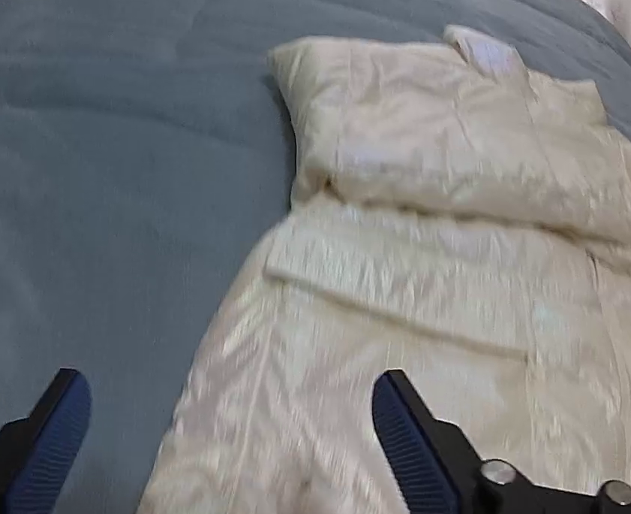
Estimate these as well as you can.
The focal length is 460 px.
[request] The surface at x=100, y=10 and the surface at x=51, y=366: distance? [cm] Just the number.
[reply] 47.0
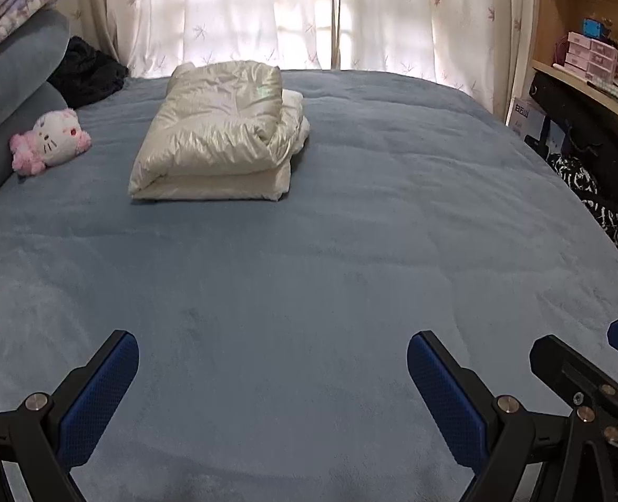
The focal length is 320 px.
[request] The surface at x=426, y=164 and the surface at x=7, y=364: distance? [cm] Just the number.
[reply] 82.7
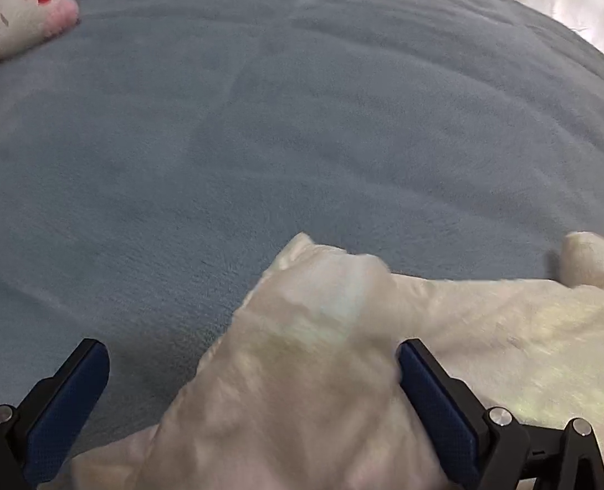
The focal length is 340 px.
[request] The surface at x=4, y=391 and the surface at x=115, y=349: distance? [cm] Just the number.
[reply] 6.6
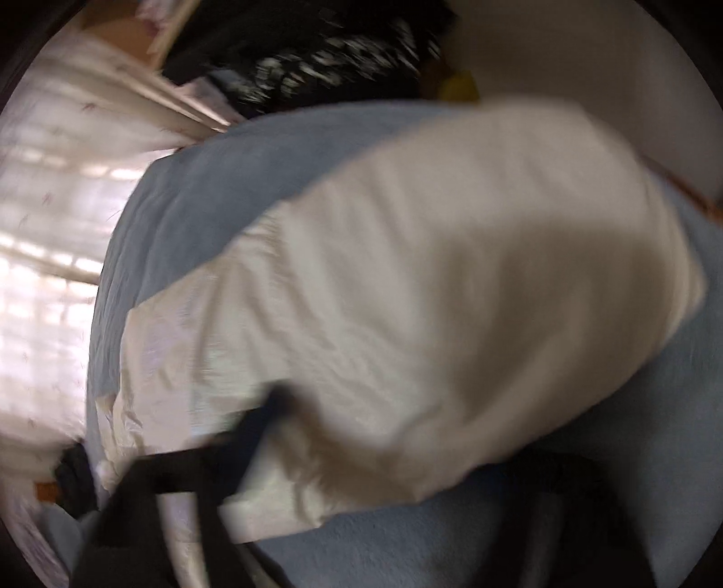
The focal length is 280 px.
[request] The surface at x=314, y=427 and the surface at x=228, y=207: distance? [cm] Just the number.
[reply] 24.2
